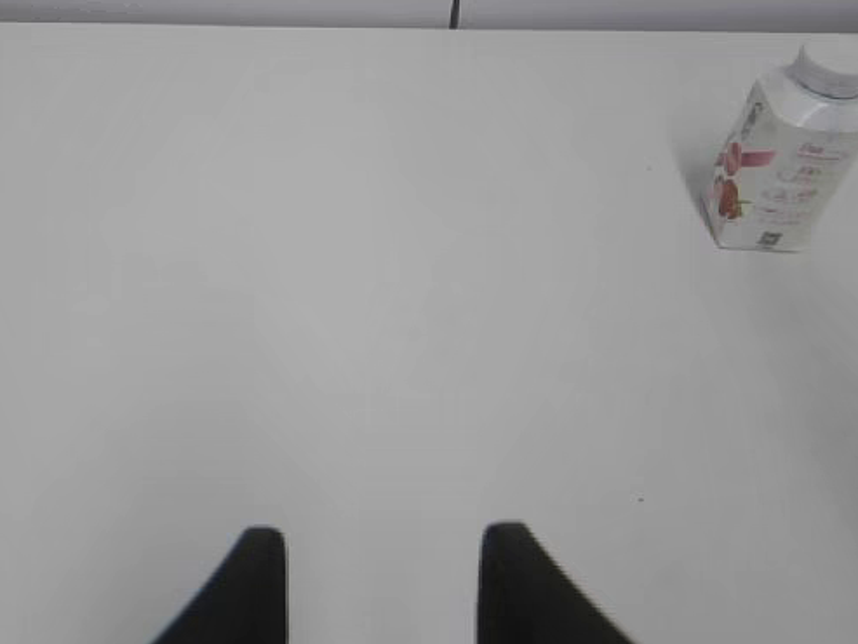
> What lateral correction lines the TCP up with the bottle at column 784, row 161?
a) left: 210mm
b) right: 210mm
b
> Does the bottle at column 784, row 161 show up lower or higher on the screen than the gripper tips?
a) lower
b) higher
b
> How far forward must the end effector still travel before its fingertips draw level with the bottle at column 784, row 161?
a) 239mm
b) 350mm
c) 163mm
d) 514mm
b
